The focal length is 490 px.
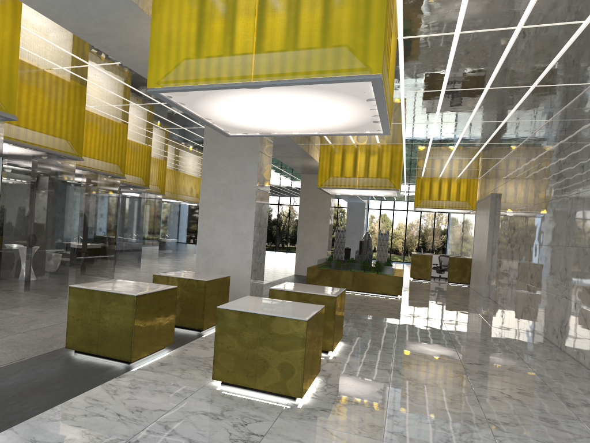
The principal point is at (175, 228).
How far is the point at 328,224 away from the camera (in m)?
25.6

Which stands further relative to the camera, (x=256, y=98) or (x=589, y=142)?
(x=589, y=142)

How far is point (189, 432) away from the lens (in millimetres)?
5451

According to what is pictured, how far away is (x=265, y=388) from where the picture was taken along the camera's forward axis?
6.74m

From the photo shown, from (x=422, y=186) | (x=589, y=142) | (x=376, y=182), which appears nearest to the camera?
(x=589, y=142)

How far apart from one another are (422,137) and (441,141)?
96 cm

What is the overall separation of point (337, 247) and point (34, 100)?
1537 centimetres

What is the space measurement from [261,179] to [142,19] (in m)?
6.87

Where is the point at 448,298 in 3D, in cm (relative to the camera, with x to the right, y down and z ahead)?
(1116, 284, 2011)

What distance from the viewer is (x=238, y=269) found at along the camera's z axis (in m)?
13.2

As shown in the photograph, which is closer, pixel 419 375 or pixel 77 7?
pixel 77 7

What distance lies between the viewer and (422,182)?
92.5 feet

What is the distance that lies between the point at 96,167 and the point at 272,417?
40.9 ft

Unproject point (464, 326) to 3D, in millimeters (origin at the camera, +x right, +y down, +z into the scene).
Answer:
(7963, 2698, 13586)

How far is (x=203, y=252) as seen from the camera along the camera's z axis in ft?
44.9

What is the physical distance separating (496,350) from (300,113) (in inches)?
295

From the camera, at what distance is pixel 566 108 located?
40.5 ft

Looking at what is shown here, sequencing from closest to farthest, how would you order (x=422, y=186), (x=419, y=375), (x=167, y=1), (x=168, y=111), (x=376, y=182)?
(x=167, y=1)
(x=419, y=375)
(x=168, y=111)
(x=376, y=182)
(x=422, y=186)

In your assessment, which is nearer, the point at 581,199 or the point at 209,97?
the point at 209,97

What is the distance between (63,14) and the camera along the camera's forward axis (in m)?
7.49

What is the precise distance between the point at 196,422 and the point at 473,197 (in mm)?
27069

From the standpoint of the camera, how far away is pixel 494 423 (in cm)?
638

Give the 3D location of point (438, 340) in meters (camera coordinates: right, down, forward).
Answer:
(6.12, 2.60, 11.46)
